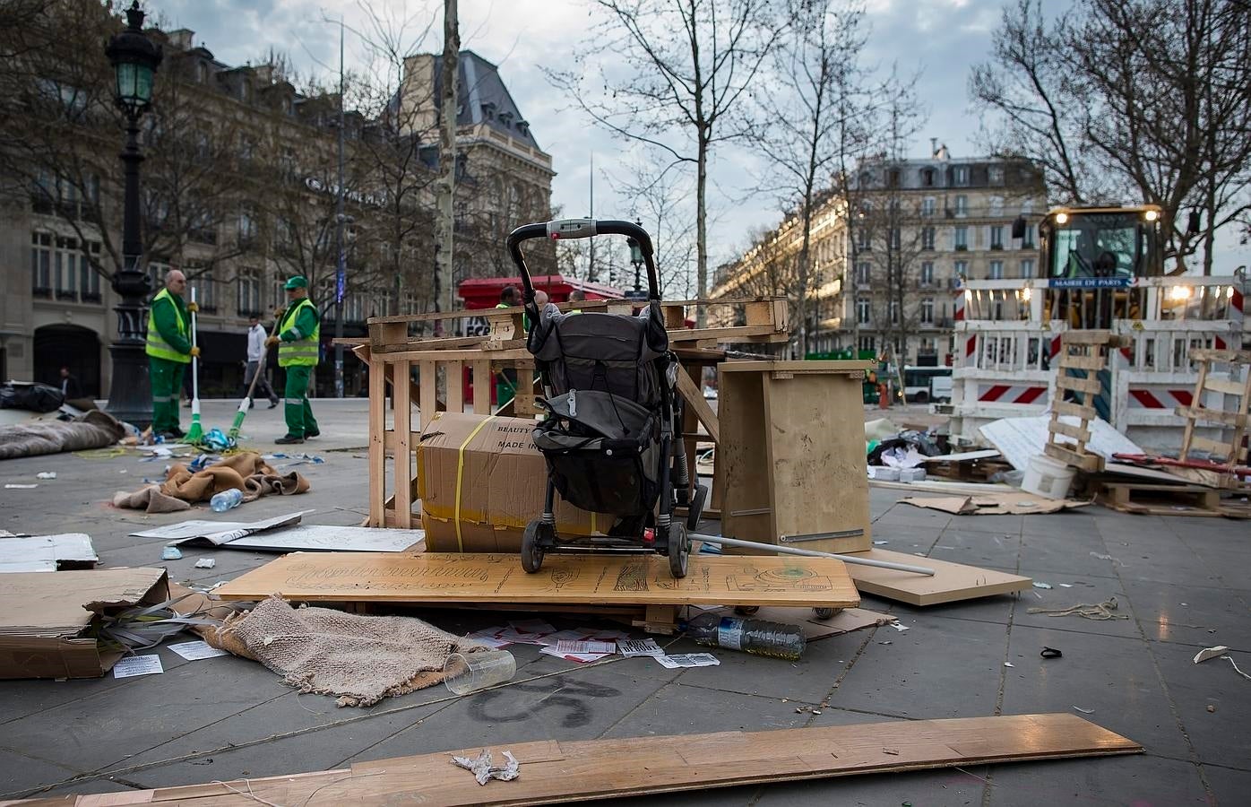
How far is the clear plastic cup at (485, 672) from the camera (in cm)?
308.6
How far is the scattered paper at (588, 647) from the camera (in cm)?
342.2
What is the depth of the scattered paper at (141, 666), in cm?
312.7
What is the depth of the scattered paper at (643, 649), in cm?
343.7
